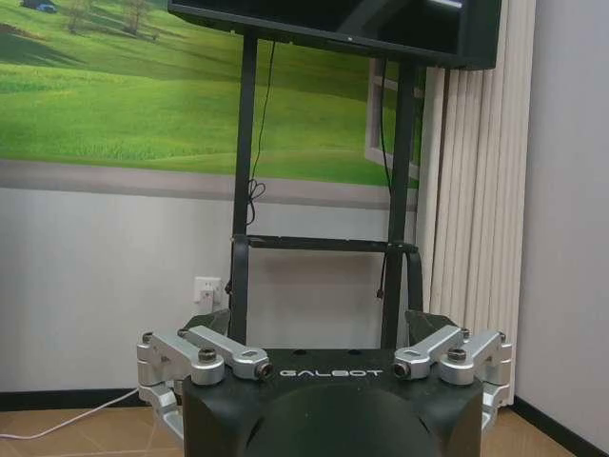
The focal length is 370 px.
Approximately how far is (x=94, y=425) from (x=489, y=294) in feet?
4.338

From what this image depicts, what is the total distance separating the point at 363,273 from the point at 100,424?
95.6cm

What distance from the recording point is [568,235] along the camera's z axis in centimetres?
115.4

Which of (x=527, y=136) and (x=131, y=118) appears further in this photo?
(x=527, y=136)

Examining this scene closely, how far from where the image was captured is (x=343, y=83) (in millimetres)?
1282

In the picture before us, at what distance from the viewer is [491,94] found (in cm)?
124.3

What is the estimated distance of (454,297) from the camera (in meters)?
1.245

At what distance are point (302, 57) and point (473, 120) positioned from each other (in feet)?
2.007

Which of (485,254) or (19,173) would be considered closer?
(19,173)

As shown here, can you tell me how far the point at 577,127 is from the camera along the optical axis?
114.0 centimetres

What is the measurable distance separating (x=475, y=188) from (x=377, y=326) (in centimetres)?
59.0

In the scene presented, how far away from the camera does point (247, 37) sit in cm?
106.7

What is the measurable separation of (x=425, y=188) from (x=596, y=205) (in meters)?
0.479

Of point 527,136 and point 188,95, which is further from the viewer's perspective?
point 527,136

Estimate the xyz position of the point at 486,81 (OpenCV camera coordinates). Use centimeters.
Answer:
(62.8, -50.4, 123.9)

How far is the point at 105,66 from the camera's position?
1.137 meters

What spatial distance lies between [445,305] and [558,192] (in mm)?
511

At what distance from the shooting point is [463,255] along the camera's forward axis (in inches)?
49.27

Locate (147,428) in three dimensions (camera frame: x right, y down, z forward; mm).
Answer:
(-451, 587, 1098)

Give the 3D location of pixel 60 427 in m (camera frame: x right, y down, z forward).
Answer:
(-0.695, 0.569, 1.074)

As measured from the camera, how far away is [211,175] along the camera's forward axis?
121.9 centimetres
